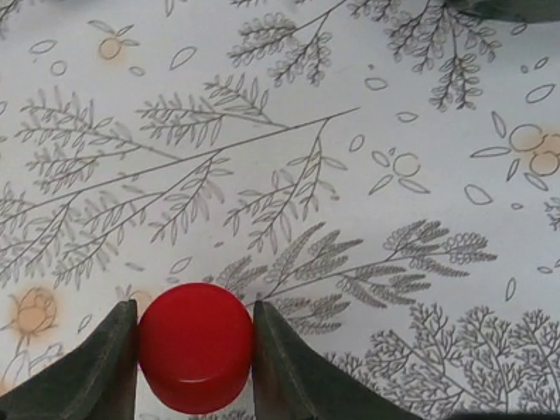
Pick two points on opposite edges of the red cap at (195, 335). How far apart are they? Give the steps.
Actual size ≈ 3.4 cm
Edges: (195, 283), (195, 413)
Size in pixels = 413 - 283 = 130 px
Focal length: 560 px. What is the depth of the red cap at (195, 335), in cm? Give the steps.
Distance from the camera = focal length · actual size / size in pixels = 560 · 3.4 / 130 = 14.6 cm
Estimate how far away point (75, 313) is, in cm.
21.6
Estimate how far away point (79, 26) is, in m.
0.213
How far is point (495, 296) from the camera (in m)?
0.178
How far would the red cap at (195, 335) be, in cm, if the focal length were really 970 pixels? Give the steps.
Distance from the camera = focal length · actual size / size in pixels = 970 · 3.4 / 130 = 25.4 cm
